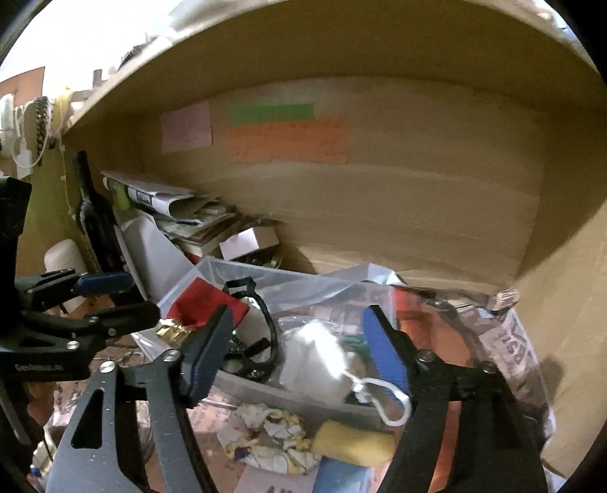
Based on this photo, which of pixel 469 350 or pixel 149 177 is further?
pixel 149 177

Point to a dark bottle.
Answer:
(95, 212)

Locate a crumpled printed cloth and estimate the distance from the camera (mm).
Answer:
(269, 436), 157 mm

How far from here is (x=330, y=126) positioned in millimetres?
290

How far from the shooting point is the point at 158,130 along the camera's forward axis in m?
0.39

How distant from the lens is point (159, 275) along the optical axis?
1.073 ft

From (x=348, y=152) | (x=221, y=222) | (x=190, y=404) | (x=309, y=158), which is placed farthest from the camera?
(x=221, y=222)

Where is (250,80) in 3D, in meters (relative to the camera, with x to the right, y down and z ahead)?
(-0.065, -0.237, 0.258)

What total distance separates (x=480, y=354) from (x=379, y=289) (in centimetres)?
18.1

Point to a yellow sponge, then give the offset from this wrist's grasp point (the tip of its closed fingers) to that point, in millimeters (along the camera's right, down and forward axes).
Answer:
(353, 442), offset (42, 112, 4)

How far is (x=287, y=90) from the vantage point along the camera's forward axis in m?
0.28

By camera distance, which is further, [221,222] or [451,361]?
[221,222]

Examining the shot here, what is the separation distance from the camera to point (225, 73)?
0.681 feet

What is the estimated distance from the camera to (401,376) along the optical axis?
0.222ft

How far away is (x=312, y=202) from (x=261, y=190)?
0.09m

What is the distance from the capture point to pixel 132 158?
1.338ft

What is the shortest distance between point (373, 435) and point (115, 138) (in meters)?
0.64

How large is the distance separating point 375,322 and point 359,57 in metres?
0.24

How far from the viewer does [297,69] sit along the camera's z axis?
0.22 metres

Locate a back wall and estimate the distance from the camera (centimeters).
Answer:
(379, 197), 31.3 centimeters

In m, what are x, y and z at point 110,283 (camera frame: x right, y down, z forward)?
(-0.163, 0.028, 0.155)

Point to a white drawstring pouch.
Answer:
(315,364)
